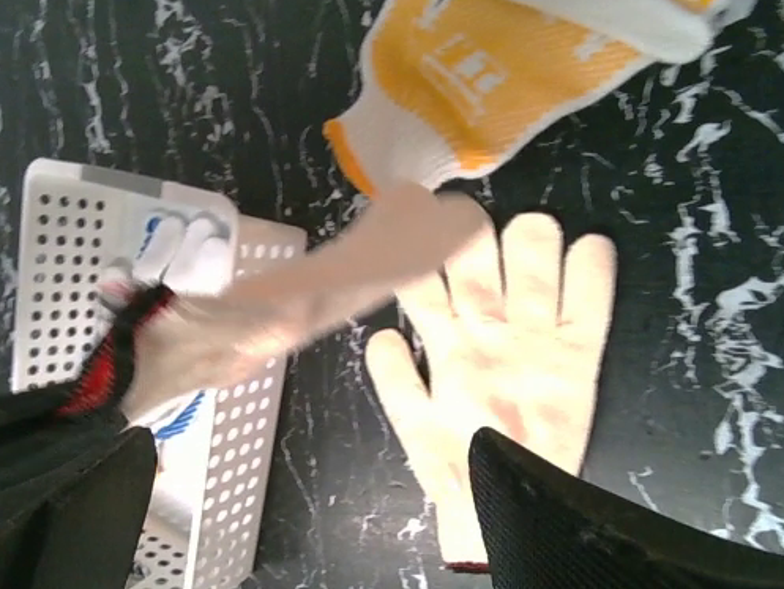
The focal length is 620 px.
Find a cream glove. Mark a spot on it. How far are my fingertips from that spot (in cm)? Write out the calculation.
Where the fingertips would meet: pixel (312, 440), depth ≈ 14.9 cm
Cream glove: pixel (513, 332), depth ≈ 34.4 cm
Ahead = object depth − fingertip depth = 34.4 − 14.9 = 19.5 cm
Right of the fingertips ≈ 10.8 cm
Down from the fingertips ≈ -3.4 cm
Straight-line distance = √(ahead² + right² + down²) = √(19.5² + 10.8² + (-3.4)²) = 22.5 cm
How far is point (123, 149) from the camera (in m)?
0.508
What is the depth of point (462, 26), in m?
0.337
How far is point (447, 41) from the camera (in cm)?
34.1
